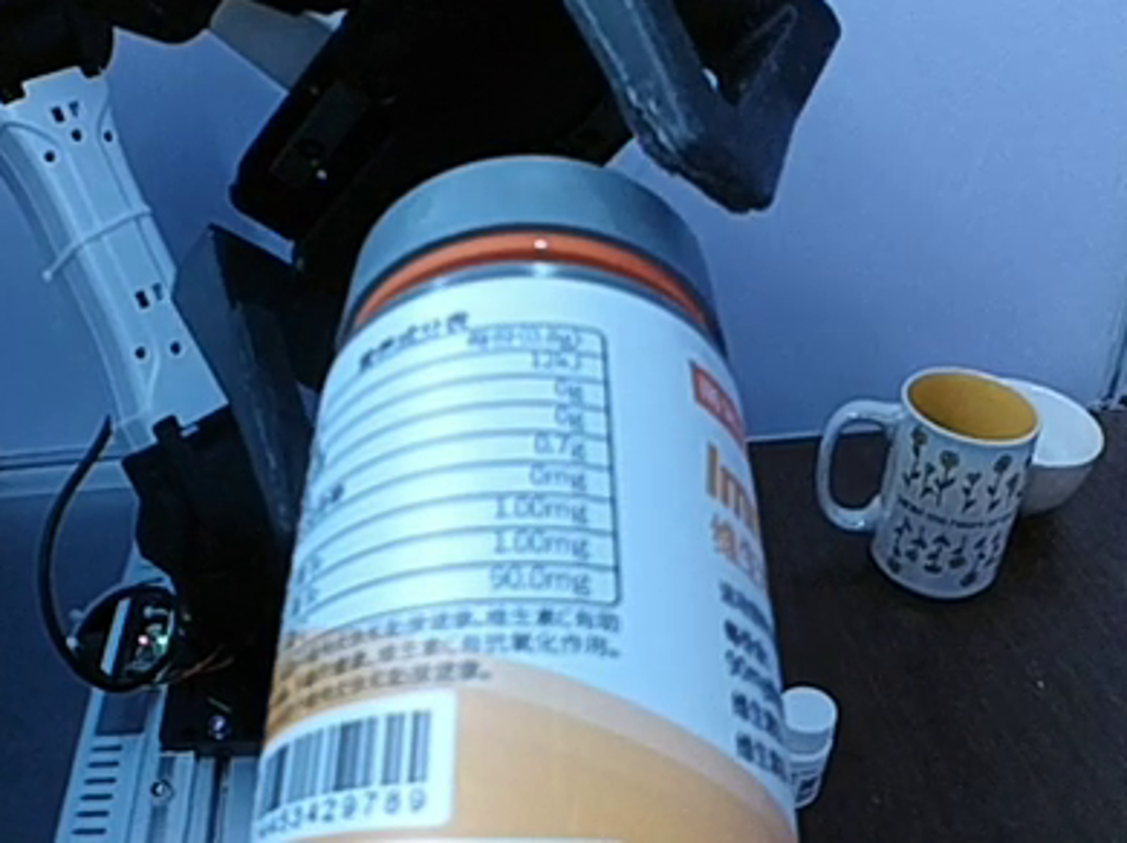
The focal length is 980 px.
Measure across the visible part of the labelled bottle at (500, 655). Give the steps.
Actual size: about 4.5 cm
Edges: (281, 657), (775, 654)
Size in pixels = sqrt((775 - 281)^2 + (657 - 654)^2) = 494 px
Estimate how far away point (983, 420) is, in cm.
55.4
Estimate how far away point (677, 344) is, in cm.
10.2
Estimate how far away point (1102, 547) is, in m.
0.594
